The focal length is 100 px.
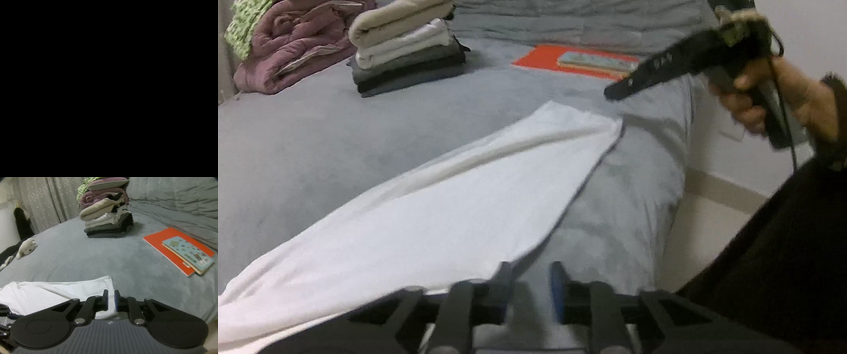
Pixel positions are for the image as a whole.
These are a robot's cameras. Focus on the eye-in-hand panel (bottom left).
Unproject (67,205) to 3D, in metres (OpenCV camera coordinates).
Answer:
(-1.017, -1.484, 1.944)

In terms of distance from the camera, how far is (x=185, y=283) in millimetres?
170

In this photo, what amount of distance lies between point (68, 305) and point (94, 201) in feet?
3.364

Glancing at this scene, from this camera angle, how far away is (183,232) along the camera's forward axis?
0.302 metres

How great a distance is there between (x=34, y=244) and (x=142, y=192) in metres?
1.064

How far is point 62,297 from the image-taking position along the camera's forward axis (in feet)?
0.726

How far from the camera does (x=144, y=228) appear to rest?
428 mm

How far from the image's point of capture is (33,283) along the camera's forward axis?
29.4 cm

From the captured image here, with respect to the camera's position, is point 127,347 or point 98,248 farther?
point 98,248

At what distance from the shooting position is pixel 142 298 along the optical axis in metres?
0.179

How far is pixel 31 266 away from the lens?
1.377 ft

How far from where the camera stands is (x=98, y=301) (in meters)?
0.093

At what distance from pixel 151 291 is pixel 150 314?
13.1 cm

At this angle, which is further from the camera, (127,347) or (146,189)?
(146,189)

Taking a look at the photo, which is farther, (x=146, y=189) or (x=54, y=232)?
(x=54, y=232)

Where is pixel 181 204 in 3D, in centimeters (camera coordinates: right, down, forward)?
(31.2, -27.4, 29.1)

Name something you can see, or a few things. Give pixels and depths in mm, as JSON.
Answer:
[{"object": "white garment", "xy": [61, 293], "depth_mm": 230}, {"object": "small plush toy", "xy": [26, 248], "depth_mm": 609}]

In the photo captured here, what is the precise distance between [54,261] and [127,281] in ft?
1.057
